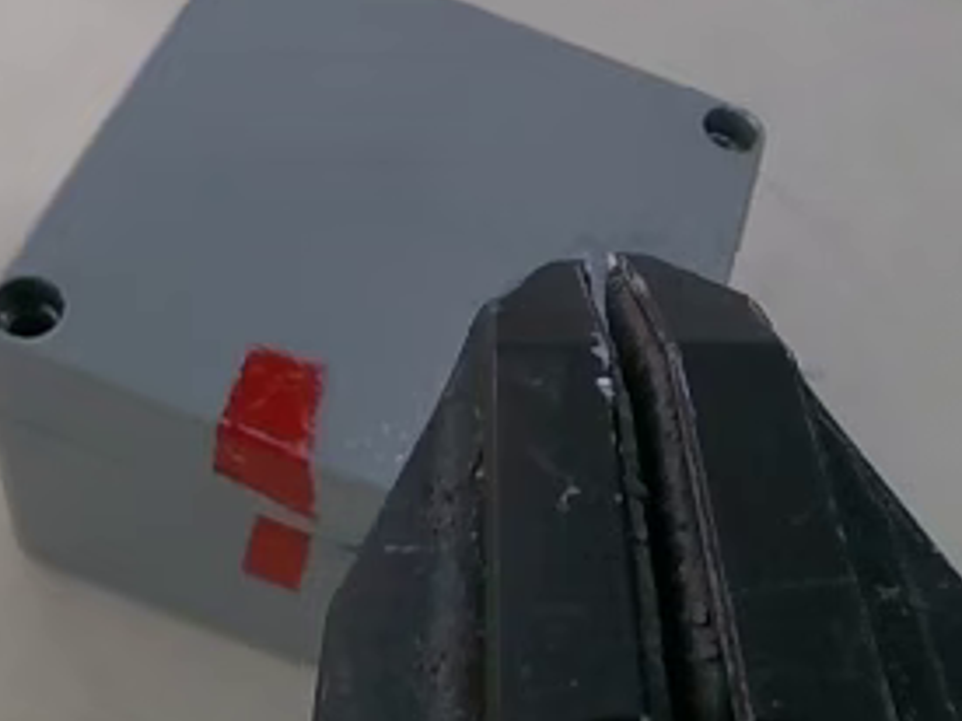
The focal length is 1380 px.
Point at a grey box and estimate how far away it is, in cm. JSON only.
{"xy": [341, 152], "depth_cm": 16.6}
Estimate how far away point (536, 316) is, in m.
0.081
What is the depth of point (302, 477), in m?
0.144
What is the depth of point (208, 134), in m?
0.164
